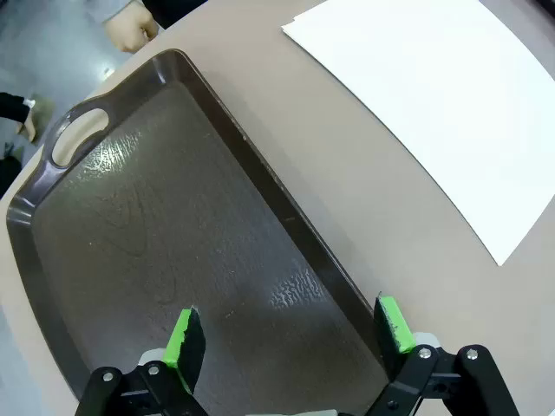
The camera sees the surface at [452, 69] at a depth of 24.7 cm.
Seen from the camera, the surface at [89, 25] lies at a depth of 153.7 cm.
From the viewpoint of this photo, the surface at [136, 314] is 25.3 cm away.
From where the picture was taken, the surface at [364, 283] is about 23.3 cm away.
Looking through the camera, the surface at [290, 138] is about 26.0 cm away.
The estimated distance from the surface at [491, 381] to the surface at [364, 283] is 16.5 cm.
